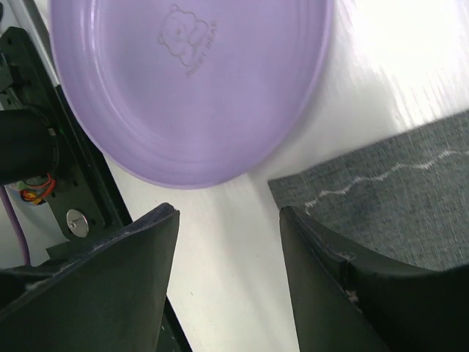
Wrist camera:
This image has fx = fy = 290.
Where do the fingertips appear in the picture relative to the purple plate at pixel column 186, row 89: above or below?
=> Below
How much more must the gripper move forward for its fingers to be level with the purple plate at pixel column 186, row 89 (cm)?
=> About 9.5 centimetres
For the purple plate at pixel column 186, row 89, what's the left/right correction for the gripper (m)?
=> 0.031 metres to the left
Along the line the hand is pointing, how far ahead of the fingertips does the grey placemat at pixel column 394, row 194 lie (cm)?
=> About 1.5 centimetres
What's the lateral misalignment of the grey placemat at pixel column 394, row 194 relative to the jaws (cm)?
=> 9.6 centimetres to the right
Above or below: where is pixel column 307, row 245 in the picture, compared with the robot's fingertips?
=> Below
